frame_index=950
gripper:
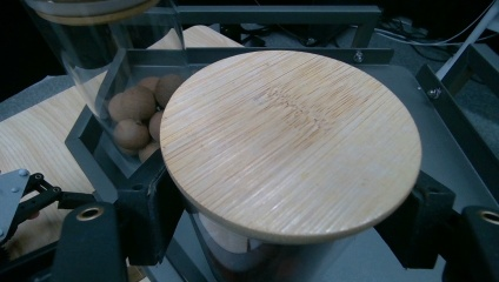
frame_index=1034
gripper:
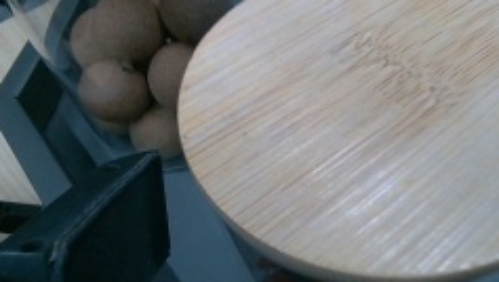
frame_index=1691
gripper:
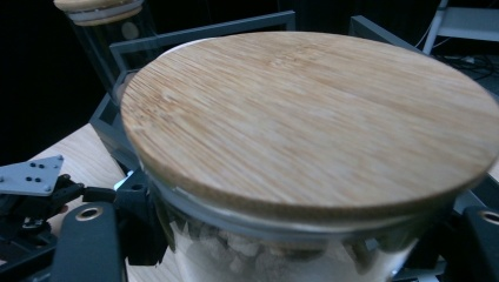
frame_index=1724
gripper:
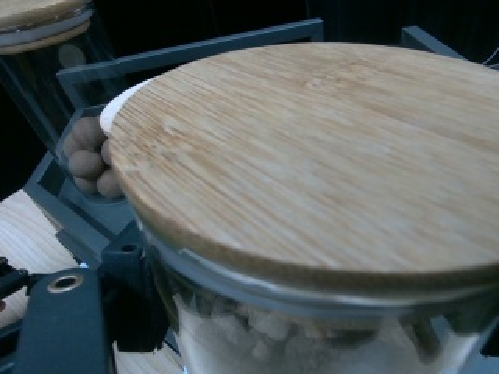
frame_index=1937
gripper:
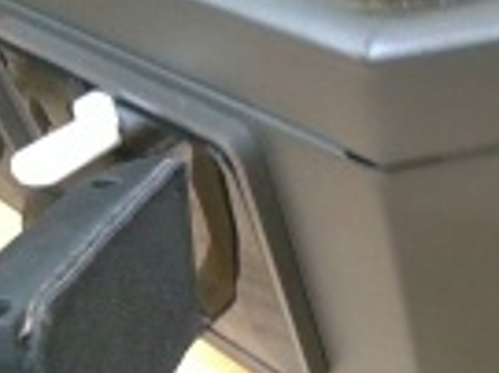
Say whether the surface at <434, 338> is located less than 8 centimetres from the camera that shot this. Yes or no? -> No
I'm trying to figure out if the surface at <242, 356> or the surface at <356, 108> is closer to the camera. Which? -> surface at <356, 108>
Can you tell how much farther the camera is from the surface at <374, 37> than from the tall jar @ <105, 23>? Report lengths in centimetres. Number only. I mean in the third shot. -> 5.5
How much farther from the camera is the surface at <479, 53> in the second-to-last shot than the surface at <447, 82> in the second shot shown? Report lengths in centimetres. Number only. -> 152.7
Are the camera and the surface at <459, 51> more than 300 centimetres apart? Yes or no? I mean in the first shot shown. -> No
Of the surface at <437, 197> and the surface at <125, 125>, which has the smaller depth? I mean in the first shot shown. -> surface at <437, 197>
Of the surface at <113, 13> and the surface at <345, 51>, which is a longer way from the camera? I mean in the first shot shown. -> surface at <345, 51>
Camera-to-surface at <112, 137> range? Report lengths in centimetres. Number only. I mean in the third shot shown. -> 23.7
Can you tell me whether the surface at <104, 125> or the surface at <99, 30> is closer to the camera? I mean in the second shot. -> surface at <99, 30>
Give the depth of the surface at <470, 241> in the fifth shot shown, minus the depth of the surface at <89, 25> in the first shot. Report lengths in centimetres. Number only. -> 2.8
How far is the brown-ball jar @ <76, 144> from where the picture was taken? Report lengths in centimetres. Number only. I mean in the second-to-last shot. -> 22.2
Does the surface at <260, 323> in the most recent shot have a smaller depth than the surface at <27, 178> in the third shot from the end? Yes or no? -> Yes
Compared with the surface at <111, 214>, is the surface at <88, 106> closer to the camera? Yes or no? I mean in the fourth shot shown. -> Yes
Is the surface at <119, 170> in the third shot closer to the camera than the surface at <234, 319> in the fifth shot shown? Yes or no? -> No
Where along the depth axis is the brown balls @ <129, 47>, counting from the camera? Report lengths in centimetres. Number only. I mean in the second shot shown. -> 14.0
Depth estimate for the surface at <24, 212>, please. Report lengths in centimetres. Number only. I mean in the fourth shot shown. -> 48.1
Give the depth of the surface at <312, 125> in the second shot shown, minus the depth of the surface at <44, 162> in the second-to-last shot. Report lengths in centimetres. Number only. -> -20.6
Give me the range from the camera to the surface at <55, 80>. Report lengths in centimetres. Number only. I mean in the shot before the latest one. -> 19.5
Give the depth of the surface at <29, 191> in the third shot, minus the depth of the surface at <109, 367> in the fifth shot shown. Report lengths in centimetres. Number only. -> 15.2
